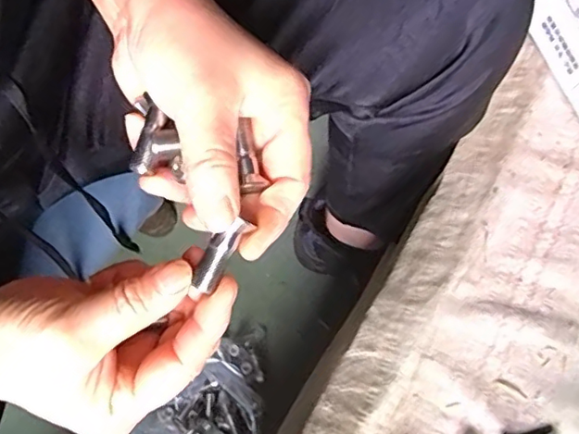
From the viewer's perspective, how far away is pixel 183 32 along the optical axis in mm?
225

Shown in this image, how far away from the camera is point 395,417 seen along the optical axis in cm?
35.1

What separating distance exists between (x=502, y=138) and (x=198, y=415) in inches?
15.91

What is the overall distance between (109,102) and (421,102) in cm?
21.0

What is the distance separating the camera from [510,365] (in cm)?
37.1

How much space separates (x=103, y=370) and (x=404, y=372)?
0.641ft

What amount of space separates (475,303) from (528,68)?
18.7cm

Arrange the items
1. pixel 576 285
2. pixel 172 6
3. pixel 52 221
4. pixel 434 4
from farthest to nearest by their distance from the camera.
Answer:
pixel 52 221 → pixel 576 285 → pixel 434 4 → pixel 172 6

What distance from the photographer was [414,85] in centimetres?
34.2

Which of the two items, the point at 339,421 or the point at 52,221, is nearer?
the point at 339,421

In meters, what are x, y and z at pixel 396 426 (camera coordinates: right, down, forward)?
(0.064, 0.127, 0.351)

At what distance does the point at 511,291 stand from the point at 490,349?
1.69 inches

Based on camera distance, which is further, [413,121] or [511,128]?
[511,128]

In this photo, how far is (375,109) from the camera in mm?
354

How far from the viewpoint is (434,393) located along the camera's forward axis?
359 millimetres

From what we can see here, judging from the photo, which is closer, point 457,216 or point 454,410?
point 454,410

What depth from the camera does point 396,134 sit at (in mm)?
392

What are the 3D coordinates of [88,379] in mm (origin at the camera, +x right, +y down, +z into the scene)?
(-80, 65, 226)

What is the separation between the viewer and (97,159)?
0.435m

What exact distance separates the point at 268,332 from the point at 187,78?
18.62 inches

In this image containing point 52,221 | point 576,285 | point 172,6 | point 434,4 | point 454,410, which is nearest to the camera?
point 172,6

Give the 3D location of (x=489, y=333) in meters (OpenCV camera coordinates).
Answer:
(0.128, 0.075, 0.374)

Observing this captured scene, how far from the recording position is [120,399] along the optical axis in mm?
230
